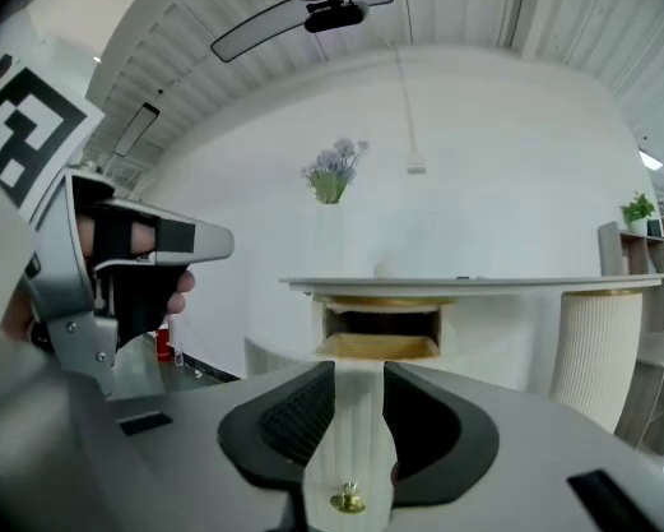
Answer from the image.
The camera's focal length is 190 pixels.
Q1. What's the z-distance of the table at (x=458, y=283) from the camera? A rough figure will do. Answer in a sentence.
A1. In camera coordinates, the table at (x=458, y=283) has a depth of 10 inches.

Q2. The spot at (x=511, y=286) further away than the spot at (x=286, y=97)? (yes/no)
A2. no

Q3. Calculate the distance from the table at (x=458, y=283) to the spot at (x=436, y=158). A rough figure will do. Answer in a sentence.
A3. The distance from the table at (x=458, y=283) to the spot at (x=436, y=158) is 34 inches.

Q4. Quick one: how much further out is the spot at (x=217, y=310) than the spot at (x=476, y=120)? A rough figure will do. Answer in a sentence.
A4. With the spot at (x=476, y=120) set to zero depth, the spot at (x=217, y=310) sits at 20 inches.

